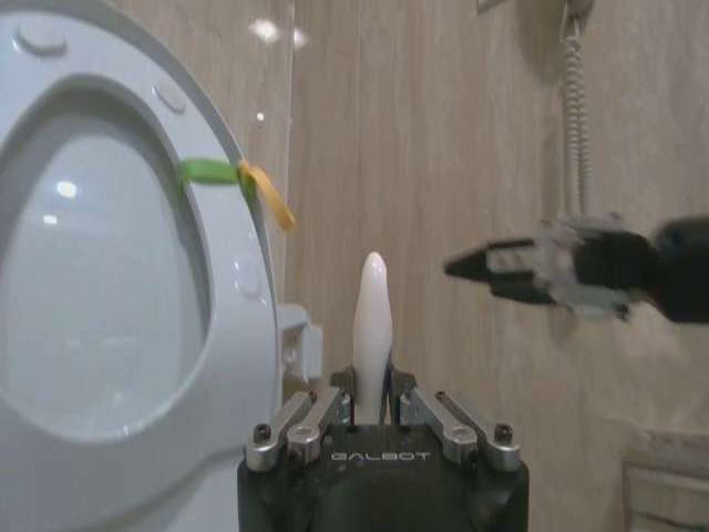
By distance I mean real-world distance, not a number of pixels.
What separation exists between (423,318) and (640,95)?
40.8 centimetres

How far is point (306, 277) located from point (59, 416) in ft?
1.94

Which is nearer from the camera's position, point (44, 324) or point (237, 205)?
point (44, 324)

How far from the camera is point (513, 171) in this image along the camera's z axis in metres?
0.58

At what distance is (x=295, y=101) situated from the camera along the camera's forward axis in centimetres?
101.2

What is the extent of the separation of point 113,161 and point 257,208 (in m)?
0.18

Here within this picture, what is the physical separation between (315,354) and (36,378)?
20.65 inches

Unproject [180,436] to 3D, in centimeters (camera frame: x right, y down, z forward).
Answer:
(-19.1, 13.7, 38.9)

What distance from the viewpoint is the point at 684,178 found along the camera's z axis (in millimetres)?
440

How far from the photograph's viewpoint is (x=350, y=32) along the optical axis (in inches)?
35.10

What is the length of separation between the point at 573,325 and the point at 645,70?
0.28 metres

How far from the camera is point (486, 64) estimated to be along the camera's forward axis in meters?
0.64

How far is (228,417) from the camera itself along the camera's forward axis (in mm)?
429

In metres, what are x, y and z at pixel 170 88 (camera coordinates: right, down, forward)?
(-0.255, -0.187, 0.491)

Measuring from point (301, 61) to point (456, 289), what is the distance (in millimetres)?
686

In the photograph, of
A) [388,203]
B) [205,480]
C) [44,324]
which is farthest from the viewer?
[388,203]

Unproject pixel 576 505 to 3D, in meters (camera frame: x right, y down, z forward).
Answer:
(0.301, 0.241, 0.478)

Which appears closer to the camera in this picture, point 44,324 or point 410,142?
point 44,324

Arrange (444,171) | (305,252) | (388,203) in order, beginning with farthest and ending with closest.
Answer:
(305,252) → (388,203) → (444,171)

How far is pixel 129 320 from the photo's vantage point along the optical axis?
0.42 m

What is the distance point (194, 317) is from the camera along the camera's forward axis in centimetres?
45.3

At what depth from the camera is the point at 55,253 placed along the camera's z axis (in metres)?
0.38

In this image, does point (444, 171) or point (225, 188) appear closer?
point (225, 188)
